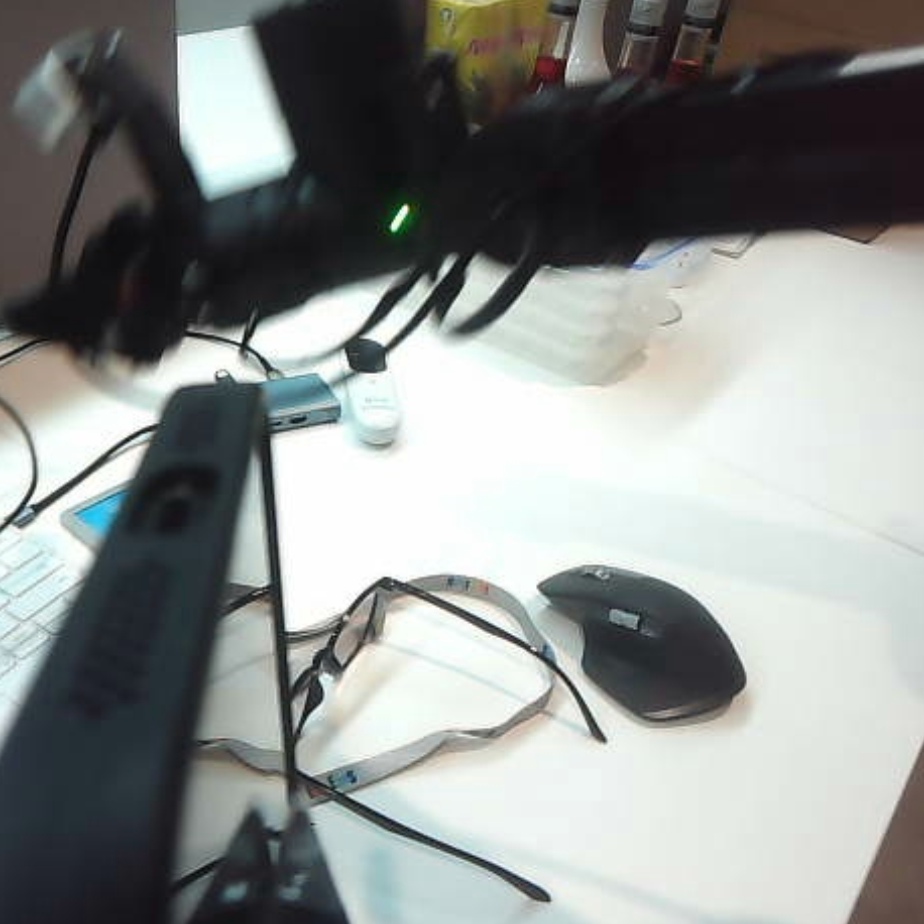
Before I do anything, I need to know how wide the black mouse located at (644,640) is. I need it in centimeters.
roughly 7.5 centimeters
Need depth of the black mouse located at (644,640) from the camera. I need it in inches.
roughly 19.9 inches
